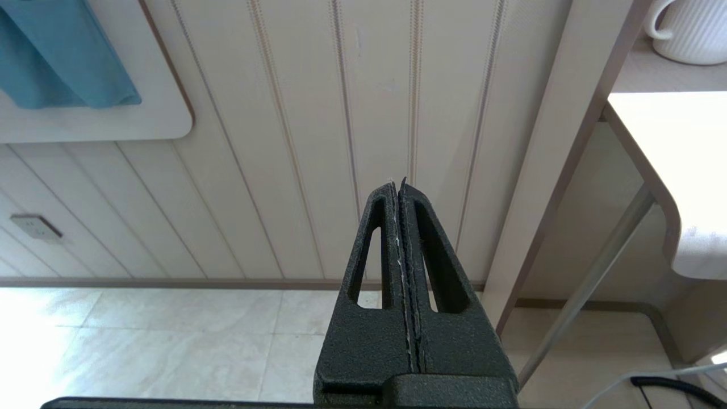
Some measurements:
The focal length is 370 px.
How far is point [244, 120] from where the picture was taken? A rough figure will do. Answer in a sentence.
Relative to the camera, point [244, 120] sits at a depth of 63 centimeters.
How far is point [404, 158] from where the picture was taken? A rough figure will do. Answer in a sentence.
Relative to the camera, point [404, 158] sits at a depth of 68 centimeters.
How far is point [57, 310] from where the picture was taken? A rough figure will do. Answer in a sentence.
Relative to the camera, point [57, 310] sits at a depth of 105 centimeters.
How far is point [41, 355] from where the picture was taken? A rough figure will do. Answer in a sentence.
Relative to the camera, point [41, 355] sits at a depth of 96 centimeters.
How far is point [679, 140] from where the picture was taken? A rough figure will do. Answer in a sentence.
Relative to the camera, point [679, 140] sits at a depth of 34 centimeters.
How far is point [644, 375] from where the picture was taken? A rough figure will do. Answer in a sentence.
Relative to the camera, point [644, 375] sits at a depth of 85 centimeters.
